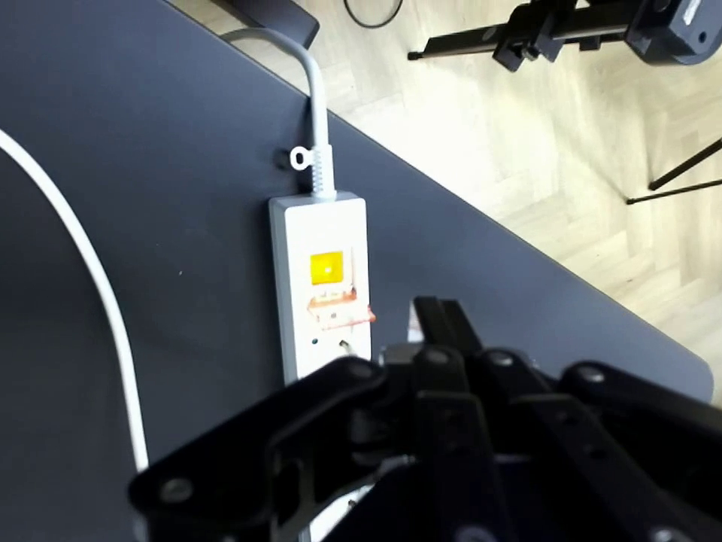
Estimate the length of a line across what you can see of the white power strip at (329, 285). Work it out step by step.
True size ≈ 5.6 cm
Edge pixels: (277, 290), (368, 283)
Apparent size = sqrt((368 - 277)^2 + (290 - 283)^2) = 91 px
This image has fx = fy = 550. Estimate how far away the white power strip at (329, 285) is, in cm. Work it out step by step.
Distance from the camera = focal length * true size / apparent size = 550 * 5.6 / 91 = 33.8 cm
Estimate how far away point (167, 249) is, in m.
0.325
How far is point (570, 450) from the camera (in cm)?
8.9
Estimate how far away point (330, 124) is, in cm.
33.9
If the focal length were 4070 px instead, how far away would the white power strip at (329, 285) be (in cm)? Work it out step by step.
Distance from the camera = focal length * true size / apparent size = 4070 * 5.6 / 91 = 250.5 cm
